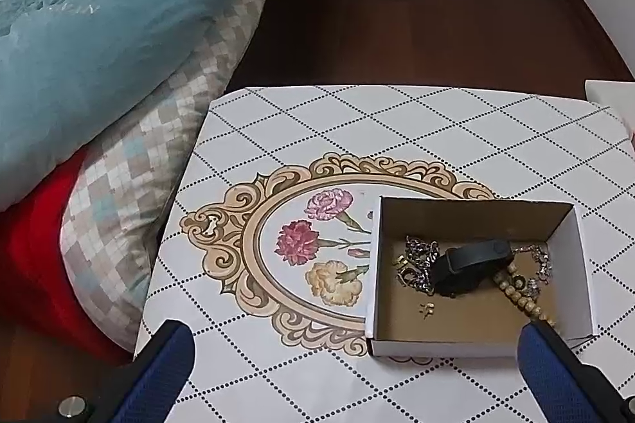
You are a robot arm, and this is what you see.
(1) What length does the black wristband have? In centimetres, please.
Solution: 7.6 cm or so.
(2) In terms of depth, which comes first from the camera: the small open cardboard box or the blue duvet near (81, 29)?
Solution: The small open cardboard box is closer.
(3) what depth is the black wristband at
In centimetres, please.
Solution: It's about 31.1 cm away.
